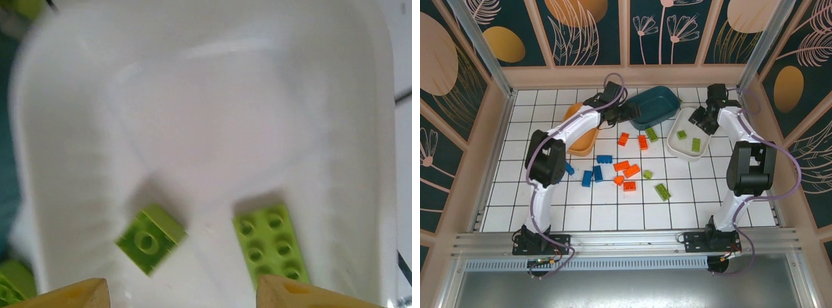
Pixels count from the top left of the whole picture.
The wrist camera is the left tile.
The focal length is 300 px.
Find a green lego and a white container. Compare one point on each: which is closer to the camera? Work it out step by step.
Green lego: at (9, 283), depth ≈ 23.2 cm
White container: at (85, 113), depth ≈ 20.7 cm
Compare the depths: 20.7 < 23.2
Closer: white container
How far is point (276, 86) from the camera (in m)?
0.17
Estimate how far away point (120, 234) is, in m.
0.22
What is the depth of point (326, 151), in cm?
16.6
